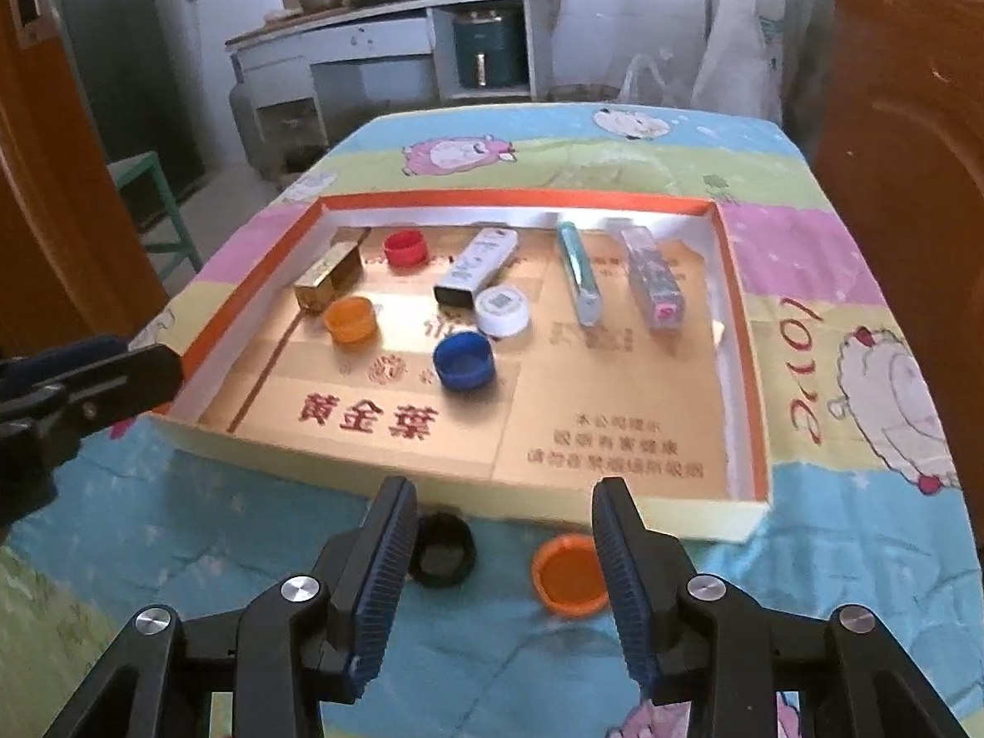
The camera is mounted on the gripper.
Measured point to point, the orange plastic bottle cap at pixel <566, 573> and the blue cap at pixel <464, 359> are 12.4 cm apart.
A grasp on the blue cap at pixel <464, 359> requires a jaw opening of about 3.0 cm.
The blue cap at pixel <464, 359> appears at a camera distance of 26.5 cm.
